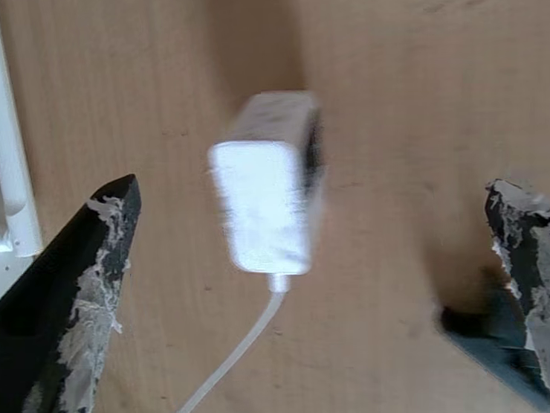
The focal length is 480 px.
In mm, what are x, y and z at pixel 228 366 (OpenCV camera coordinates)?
(-28, 96, 287)

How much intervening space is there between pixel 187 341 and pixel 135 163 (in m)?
0.11

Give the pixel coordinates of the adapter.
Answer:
(267, 189)

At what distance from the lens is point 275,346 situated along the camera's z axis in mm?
274

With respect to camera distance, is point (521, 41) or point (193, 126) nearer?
point (521, 41)

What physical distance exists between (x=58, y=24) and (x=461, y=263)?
0.767 ft

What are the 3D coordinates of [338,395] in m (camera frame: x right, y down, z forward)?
(0.036, 0.106, 0.269)

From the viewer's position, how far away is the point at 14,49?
0.26 metres

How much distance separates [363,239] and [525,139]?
0.279 feet

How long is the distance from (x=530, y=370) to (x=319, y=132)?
0.14 m

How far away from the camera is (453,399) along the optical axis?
0.817 ft

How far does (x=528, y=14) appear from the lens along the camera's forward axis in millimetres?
197

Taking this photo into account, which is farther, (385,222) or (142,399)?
(142,399)

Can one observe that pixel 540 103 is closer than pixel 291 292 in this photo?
Yes

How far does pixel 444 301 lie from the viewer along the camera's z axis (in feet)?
0.78

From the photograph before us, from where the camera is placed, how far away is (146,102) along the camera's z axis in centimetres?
24.9

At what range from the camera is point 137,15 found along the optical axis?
0.24m

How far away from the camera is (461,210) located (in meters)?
0.22
